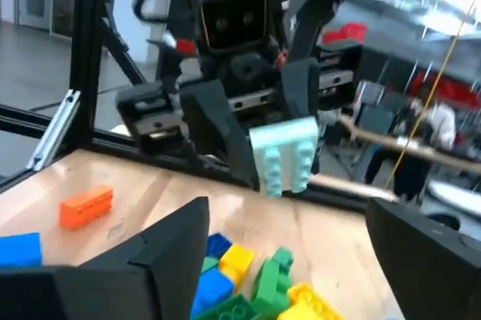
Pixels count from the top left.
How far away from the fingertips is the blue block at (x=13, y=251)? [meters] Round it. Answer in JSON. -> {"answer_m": 0.28}
